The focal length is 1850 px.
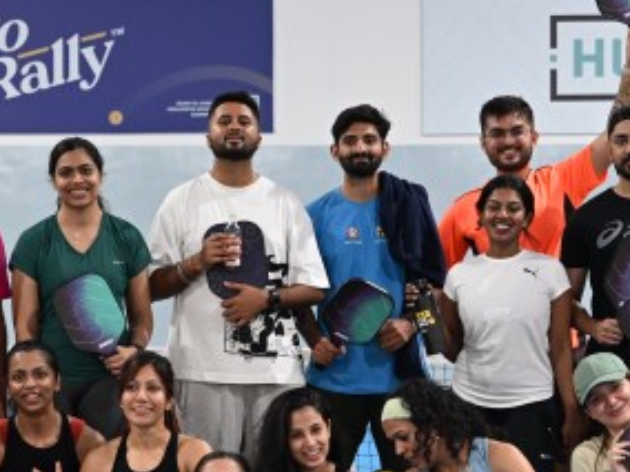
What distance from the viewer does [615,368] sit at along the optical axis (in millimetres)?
6589

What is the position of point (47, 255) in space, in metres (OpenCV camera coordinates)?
(-1.03, 0.08, 7.13)

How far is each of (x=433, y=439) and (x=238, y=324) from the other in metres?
0.99

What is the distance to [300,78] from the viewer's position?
1539 centimetres

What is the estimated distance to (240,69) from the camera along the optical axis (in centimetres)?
1535

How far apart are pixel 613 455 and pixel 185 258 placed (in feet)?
6.15

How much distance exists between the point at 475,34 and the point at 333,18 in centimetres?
118

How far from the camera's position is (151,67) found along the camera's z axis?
15319mm

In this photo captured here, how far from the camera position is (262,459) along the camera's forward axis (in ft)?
21.6

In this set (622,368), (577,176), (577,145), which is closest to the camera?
(622,368)

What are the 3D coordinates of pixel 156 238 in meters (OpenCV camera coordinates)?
(-0.63, 0.01, 7.39)

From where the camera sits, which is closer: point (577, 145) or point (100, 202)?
point (100, 202)

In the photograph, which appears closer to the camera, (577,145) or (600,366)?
(600,366)

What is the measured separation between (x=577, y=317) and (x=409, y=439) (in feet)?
3.45

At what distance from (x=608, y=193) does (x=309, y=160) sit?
323 inches

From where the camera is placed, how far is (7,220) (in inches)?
604

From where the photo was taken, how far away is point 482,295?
23.3ft

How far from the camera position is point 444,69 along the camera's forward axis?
15.4 metres

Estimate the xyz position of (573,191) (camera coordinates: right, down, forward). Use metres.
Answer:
(1.09, -0.19, 7.81)

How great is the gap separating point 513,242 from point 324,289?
0.75 meters

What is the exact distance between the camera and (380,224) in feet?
23.9

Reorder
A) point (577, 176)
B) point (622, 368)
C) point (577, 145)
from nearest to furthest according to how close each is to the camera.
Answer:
point (622, 368), point (577, 176), point (577, 145)
